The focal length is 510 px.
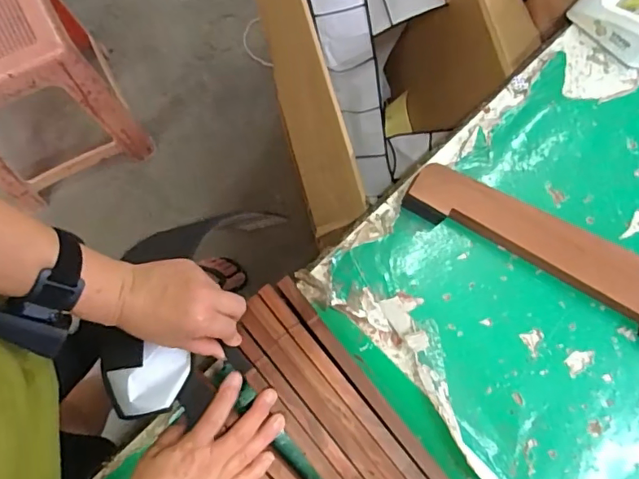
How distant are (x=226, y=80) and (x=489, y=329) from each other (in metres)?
0.986

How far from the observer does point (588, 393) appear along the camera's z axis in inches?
23.31

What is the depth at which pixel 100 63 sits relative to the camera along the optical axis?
1.261 meters

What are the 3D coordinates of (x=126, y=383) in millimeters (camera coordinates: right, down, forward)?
(-189, 141, 492)

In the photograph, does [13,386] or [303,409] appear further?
[303,409]

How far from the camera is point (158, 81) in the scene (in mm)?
1314

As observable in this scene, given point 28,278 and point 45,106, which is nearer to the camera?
point 28,278

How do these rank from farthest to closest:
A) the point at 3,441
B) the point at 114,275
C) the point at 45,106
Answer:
the point at 45,106
the point at 114,275
the point at 3,441

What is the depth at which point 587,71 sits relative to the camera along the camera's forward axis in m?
0.686

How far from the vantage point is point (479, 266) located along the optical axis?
612 mm

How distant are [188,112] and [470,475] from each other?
107.9 centimetres

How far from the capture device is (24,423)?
1.401 feet

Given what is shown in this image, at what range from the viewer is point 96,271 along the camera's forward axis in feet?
1.402

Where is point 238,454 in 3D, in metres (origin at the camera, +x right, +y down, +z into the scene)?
(-0.078, 0.208, 0.488)

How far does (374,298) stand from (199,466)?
10.15 inches

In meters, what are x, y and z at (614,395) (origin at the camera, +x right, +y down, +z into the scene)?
(0.336, 0.179, 0.593)

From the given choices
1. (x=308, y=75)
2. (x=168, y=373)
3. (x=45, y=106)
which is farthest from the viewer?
(x=45, y=106)

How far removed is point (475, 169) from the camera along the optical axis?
642 mm

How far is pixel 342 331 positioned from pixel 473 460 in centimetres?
19.5

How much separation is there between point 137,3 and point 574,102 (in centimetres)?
117.4

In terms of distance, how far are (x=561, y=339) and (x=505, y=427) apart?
0.403 ft

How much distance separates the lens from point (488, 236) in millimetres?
609

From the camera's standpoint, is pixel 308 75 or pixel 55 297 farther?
pixel 308 75
